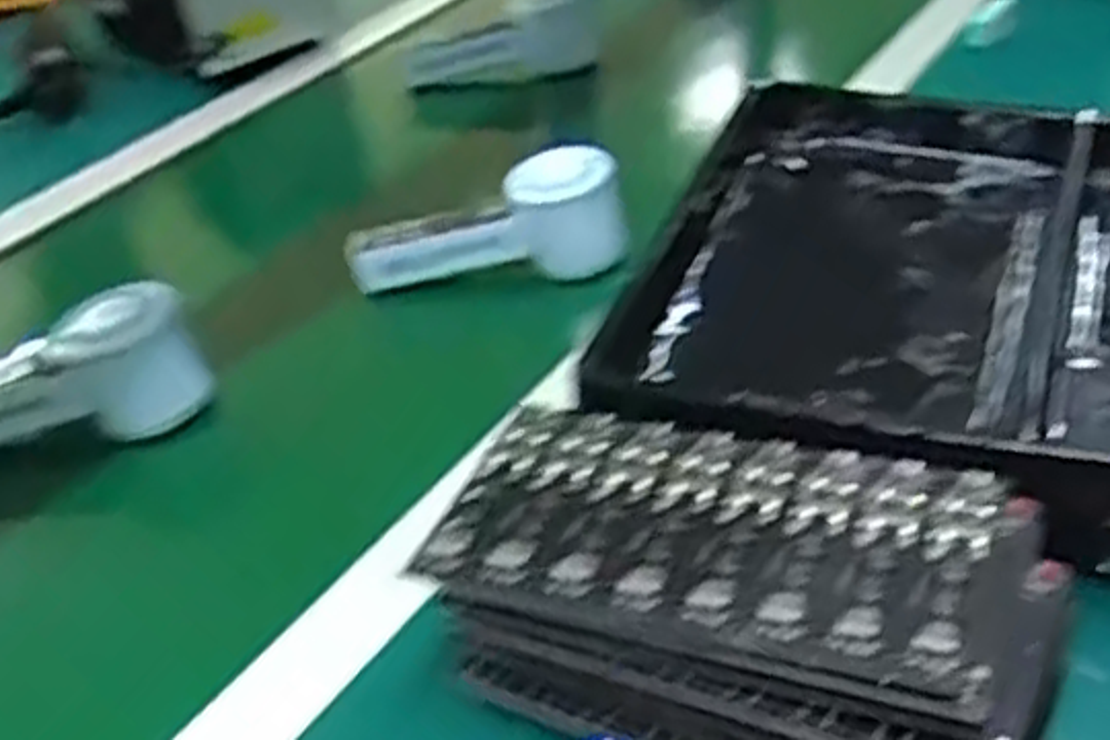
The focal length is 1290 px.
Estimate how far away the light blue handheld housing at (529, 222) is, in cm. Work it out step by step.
Edges: (343, 250), (624, 204)
Actual size ≈ 16.5 cm
Size in the image = √((624 − 343)² + (250 − 204)²) = 285 px
Depth = focal length × actual size ÷ size in the image = 1290 × 16.5 ÷ 285 = 74.7 cm
